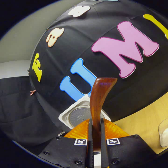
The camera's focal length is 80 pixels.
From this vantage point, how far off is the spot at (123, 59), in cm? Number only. 35.6
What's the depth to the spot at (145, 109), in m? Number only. 0.403
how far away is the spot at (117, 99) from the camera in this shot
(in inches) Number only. 18.1
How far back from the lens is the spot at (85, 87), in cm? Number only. 51.2
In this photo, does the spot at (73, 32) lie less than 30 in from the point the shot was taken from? Yes
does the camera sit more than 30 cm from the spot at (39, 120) Yes
